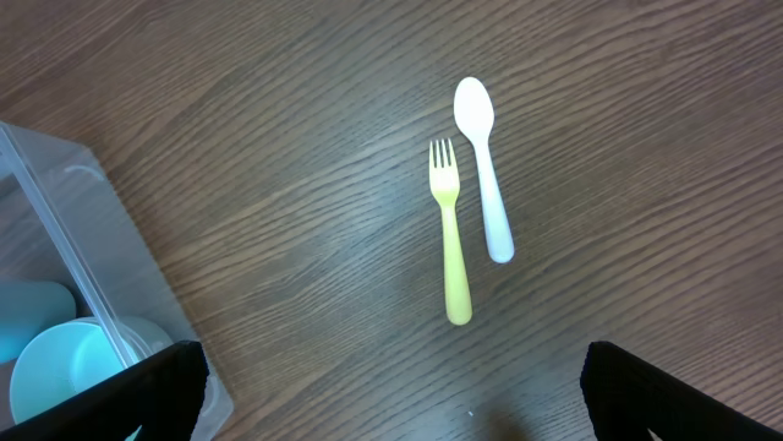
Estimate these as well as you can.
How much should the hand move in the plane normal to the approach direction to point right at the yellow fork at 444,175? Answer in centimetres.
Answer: right 4.8 and down 4.0
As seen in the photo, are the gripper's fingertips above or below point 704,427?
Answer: above
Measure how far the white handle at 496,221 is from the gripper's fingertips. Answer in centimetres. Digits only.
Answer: 26.6
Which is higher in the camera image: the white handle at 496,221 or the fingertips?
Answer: the white handle at 496,221
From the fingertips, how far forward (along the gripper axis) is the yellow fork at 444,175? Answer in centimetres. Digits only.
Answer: 26.2
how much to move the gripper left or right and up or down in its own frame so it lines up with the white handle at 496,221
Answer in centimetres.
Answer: right 9.1 and down 7.3
